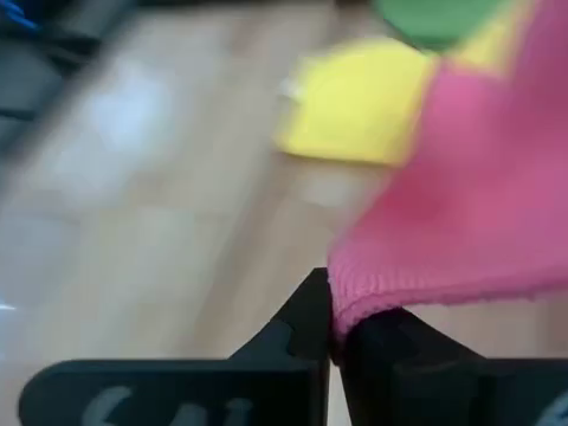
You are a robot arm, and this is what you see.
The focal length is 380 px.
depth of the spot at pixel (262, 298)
approx. 10.3in
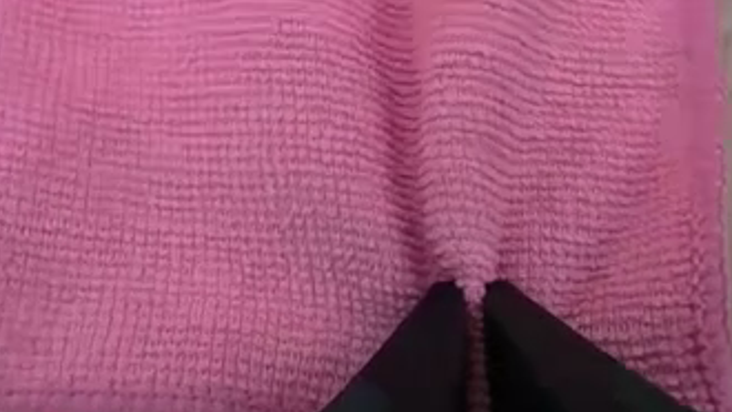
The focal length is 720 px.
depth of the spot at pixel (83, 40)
approx. 4.7in
